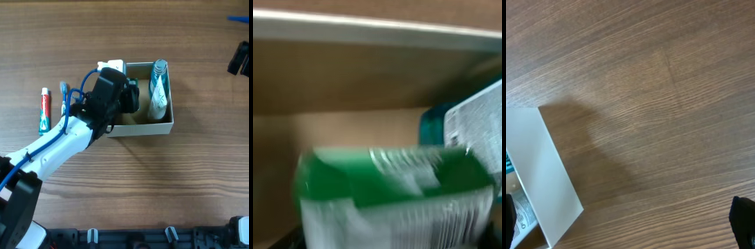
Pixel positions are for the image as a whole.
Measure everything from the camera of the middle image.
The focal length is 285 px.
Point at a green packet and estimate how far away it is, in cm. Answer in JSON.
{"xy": [395, 212], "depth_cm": 6.7}
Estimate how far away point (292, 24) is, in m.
0.103
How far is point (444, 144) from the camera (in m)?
0.180
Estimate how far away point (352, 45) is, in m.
0.121
